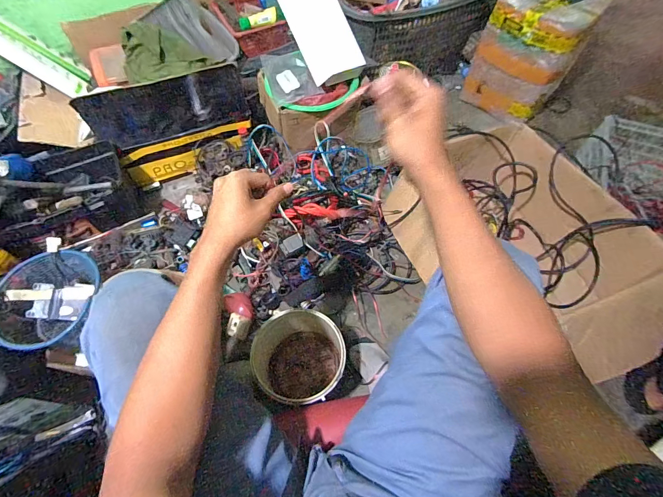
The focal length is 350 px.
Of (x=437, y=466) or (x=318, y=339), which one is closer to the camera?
(x=437, y=466)

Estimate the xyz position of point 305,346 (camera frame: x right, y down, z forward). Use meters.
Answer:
(-0.064, 0.237, 0.826)

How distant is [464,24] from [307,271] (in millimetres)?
1057

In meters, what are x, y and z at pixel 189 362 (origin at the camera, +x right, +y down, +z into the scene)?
(-0.148, 0.119, 0.353)

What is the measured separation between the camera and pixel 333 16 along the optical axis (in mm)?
972

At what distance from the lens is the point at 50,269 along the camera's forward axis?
68.3 cm

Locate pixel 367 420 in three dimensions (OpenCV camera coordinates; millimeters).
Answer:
(52, 252, 502)

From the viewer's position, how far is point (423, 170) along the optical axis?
1.251ft

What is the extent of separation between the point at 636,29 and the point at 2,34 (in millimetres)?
2254

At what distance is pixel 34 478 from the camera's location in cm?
57.5

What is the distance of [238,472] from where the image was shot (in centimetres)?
39.9

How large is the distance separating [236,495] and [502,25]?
4.206ft

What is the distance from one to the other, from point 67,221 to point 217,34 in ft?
2.154

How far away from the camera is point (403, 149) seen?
38.3cm

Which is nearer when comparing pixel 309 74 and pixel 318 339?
pixel 318 339

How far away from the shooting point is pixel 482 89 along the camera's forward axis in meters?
1.205

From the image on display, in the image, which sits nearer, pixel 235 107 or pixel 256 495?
pixel 256 495

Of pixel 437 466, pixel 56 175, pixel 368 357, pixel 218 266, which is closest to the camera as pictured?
pixel 218 266

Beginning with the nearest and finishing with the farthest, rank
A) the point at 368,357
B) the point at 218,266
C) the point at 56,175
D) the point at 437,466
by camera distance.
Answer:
the point at 218,266 → the point at 437,466 → the point at 368,357 → the point at 56,175

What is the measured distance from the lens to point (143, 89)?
3.017 ft

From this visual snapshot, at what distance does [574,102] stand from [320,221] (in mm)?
980

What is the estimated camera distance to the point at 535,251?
0.956 metres

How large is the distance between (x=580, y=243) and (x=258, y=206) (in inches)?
31.73
